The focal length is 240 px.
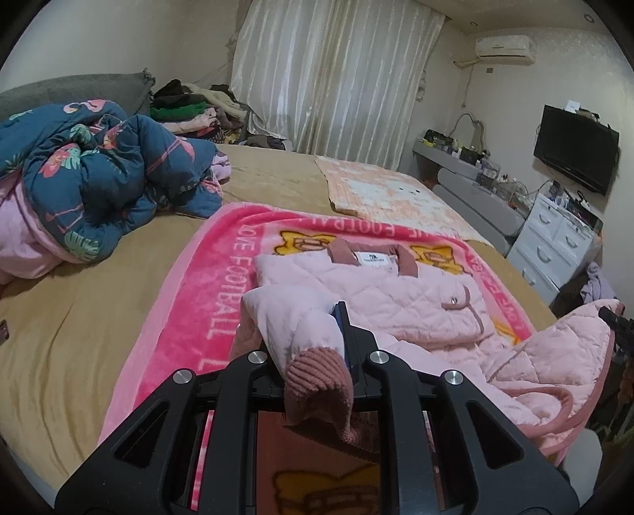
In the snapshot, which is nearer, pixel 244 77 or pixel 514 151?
pixel 514 151

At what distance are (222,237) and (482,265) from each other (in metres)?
0.834

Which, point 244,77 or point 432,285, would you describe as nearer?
point 432,285

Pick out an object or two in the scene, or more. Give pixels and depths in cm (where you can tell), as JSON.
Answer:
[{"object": "tan bed", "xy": [79, 317]}, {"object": "pale checked blanket", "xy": [388, 194], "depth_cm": 119.7}, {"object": "bright pink football blanket", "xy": [214, 285], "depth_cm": 46.9}, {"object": "crumpled blue floral quilt", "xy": [91, 174]}, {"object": "pink quilted jacket", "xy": [380, 293], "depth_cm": 42.0}]

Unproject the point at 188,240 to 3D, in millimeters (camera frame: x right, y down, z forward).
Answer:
(-342, -31, 586)

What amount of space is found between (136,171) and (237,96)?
216.5cm

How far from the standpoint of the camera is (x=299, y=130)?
2.407 meters

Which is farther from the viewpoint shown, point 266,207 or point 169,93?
point 169,93

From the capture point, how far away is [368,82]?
2.191m

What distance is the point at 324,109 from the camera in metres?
2.328

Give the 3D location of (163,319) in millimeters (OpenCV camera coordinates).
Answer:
(-279, 122, 368)

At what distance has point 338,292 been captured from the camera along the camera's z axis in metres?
0.413

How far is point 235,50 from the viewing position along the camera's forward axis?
6.043 ft

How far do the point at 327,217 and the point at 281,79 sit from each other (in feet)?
7.368

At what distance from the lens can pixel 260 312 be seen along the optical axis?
95 mm

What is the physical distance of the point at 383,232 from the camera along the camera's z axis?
738 mm

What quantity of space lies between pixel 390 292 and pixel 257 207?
1.596 feet

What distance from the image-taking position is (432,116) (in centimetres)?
248.3
